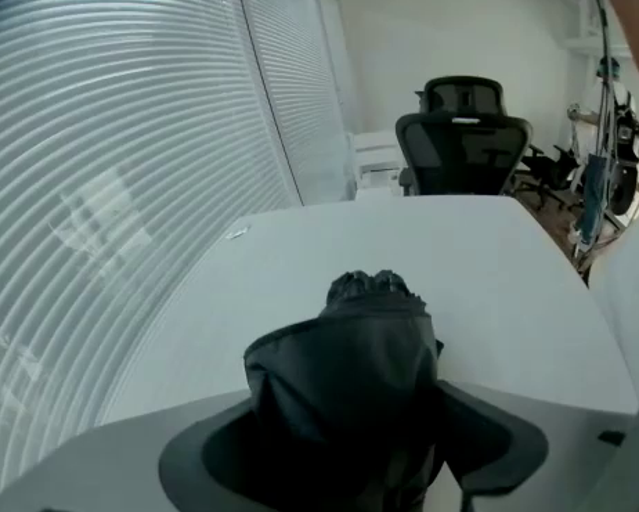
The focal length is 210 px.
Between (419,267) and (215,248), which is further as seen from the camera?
(215,248)

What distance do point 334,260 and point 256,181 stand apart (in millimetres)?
471

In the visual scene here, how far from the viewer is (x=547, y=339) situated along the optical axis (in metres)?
0.097

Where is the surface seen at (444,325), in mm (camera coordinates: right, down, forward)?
(102, 56, 144)

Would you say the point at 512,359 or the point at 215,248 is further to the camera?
the point at 215,248

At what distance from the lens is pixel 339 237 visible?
0.292 m

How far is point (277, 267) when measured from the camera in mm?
275

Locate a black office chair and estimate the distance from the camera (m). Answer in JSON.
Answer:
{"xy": [461, 140], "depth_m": 0.614}

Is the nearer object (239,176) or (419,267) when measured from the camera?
(419,267)

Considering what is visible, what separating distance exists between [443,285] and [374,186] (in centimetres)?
147.5

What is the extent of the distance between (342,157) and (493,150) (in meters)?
1.009

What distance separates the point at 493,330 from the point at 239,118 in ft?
2.347

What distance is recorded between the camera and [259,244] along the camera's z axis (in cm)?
34.3

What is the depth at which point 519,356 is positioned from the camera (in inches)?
3.91

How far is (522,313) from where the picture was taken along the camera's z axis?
0.407 ft

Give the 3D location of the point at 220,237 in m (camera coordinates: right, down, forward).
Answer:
(-0.204, -0.042, 0.433)

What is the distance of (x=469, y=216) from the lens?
0.258 m

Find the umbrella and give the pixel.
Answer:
[350,396]

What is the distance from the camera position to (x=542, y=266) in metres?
0.152
